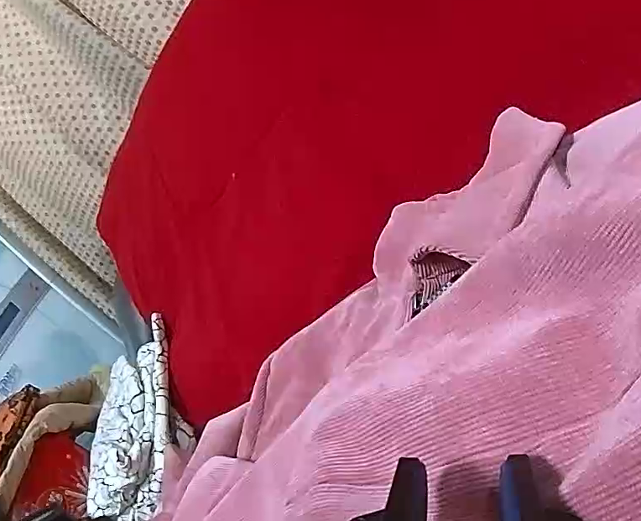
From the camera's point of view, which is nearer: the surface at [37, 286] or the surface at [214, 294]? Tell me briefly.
The surface at [214, 294], I think.
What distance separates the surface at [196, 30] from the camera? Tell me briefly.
The camera is 26.7in from the surface at [196, 30].
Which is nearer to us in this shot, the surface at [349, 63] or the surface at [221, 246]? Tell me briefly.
It looks like the surface at [349, 63] is nearer.
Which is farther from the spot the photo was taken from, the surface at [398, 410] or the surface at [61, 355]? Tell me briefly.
The surface at [61, 355], I'd say.
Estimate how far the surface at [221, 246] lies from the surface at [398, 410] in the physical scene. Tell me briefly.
approx 22.6in
